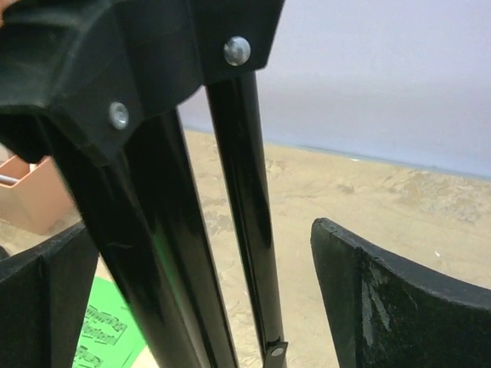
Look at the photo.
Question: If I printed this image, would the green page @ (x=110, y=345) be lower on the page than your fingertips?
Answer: yes

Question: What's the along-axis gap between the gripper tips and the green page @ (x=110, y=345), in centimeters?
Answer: 2.5 cm

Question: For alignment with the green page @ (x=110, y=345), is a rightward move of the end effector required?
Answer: no

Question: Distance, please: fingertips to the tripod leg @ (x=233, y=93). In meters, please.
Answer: 0.070 m

